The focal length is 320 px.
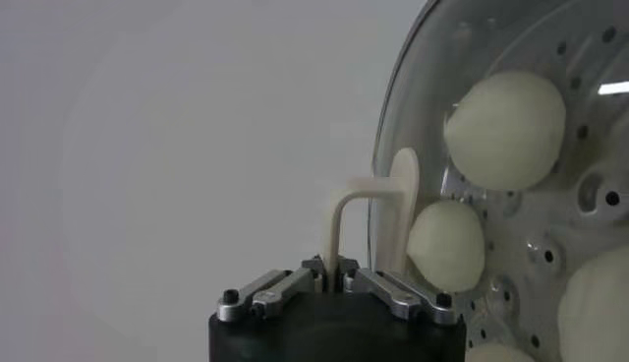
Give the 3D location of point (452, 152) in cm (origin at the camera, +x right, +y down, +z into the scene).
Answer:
(9.1, -2.0, 21.5)

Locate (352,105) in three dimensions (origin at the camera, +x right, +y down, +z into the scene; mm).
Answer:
(61, -128, 543)

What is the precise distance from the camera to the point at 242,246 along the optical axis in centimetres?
57.1

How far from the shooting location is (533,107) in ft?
0.571

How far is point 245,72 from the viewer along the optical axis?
51.1 cm

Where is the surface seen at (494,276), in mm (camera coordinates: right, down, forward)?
(132, 70, 237)

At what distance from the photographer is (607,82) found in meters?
0.163

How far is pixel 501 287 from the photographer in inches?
9.06

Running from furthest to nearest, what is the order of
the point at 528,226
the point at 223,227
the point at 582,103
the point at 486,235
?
the point at 223,227
the point at 486,235
the point at 528,226
the point at 582,103

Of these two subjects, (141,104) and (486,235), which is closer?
(486,235)

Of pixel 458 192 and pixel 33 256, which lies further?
pixel 33 256

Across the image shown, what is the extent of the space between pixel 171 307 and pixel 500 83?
1.976ft

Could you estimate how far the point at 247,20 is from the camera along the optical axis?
497mm

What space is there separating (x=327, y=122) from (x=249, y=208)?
19.8cm

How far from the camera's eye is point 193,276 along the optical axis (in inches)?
22.41

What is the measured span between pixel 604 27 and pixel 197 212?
0.532m

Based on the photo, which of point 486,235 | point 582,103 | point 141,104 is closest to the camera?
point 582,103

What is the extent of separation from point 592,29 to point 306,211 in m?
0.455

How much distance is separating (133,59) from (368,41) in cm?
36.7

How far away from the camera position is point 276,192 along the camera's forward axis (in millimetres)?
559

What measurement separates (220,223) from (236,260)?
0.241 ft

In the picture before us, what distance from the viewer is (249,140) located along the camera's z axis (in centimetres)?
53.2

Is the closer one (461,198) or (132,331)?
(461,198)
